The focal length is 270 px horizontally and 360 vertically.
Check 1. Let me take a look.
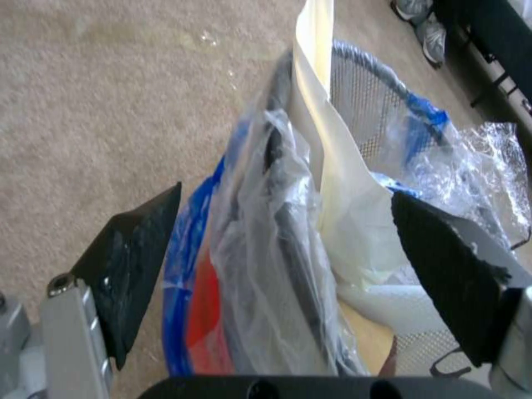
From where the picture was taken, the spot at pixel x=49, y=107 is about 35 centimeters away.
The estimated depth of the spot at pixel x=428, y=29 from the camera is 150 centimeters.
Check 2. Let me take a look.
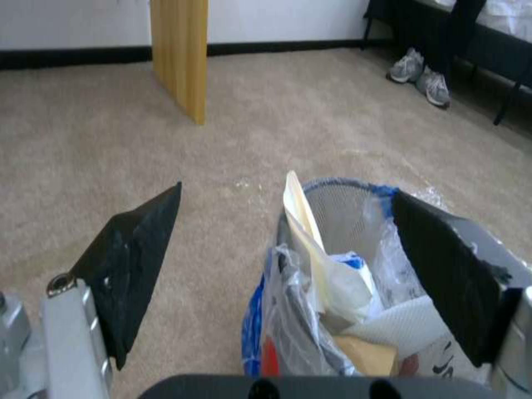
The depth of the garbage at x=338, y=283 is 27 centimeters.
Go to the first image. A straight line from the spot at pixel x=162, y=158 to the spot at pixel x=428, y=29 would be 168 centimeters long.
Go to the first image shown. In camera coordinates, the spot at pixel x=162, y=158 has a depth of 40 centimeters.
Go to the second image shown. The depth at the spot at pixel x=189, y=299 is 52 centimeters.
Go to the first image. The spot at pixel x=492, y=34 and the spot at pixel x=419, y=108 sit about 179 centimeters from each other.
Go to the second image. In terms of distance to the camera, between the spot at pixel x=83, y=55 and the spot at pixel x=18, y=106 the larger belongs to the spot at pixel x=83, y=55.
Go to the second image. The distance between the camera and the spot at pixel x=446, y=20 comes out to 163 centimeters.
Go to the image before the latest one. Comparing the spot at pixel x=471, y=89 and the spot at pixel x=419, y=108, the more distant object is the spot at pixel x=471, y=89.
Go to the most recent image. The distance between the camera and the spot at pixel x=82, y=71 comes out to 102 centimeters.
